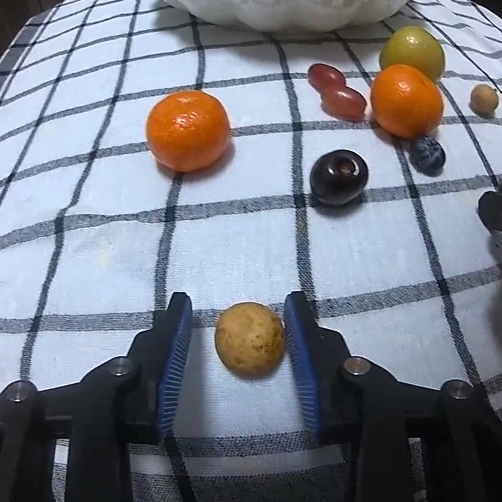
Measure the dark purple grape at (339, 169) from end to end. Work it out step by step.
Physical span ≈ 2.5 cm
Edge pixels: (339, 149), (339, 205)
Span in pixels = 205 − 149 = 56 px
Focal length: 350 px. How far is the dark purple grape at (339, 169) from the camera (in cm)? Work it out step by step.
Depth = focal length × physical span ÷ span in pixels = 350 × 2.5 ÷ 56 = 15.6 cm
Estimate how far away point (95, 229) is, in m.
0.162
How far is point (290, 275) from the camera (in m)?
0.143
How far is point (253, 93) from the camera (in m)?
0.216
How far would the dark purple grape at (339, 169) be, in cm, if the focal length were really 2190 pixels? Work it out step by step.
Depth = focal length × physical span ÷ span in pixels = 2190 × 2.5 ÷ 56 = 97.8 cm
